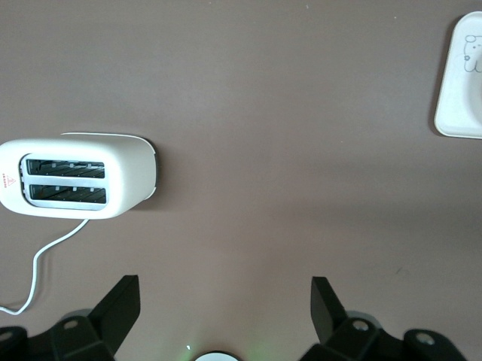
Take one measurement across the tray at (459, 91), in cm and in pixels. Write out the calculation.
Real size ≈ 21.2 cm
Edge pixels: (457, 21), (457, 137)
Apparent size = 137 - 21 = 116 px
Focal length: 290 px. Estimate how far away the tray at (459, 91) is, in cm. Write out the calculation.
Distance from the camera = focal length × real size / apparent size = 290 × 21.2 / 116 = 53.0 cm
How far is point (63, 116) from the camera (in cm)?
60.6
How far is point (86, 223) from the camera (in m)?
0.652
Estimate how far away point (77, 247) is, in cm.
66.4
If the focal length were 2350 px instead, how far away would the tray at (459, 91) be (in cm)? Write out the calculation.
Distance from the camera = focal length × real size / apparent size = 2350 × 21.2 / 116 = 429.5 cm
